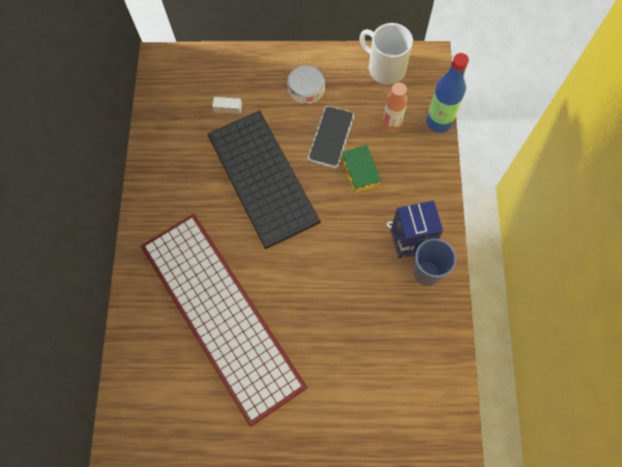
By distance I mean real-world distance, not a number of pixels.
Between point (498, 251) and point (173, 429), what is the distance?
4.612 feet

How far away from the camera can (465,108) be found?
2391 millimetres

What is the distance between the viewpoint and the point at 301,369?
47.79 inches

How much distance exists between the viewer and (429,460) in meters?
1.15

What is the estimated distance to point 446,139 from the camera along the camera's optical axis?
4.519 ft

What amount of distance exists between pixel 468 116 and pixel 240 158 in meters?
1.31

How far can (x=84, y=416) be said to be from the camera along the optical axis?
1.13 meters

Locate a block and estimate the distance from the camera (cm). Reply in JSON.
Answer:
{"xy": [226, 105], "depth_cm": 138.9}

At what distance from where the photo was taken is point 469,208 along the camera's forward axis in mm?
2251

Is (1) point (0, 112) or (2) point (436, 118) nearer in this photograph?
(1) point (0, 112)

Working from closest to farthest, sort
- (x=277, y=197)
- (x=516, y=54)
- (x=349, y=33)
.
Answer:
(x=277, y=197) → (x=349, y=33) → (x=516, y=54)

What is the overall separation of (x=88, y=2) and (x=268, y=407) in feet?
2.71

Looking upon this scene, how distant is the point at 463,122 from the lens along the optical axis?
2.37 m

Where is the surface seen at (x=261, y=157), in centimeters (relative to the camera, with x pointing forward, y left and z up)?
(135.5, 10.7, 16.6)

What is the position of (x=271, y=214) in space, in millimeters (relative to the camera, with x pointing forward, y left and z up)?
(1306, 83, 40)

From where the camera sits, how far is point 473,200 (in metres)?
2.26

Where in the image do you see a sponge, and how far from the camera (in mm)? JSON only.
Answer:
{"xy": [361, 168], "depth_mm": 1327}

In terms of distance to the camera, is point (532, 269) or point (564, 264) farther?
point (532, 269)

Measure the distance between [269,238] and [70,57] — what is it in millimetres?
504
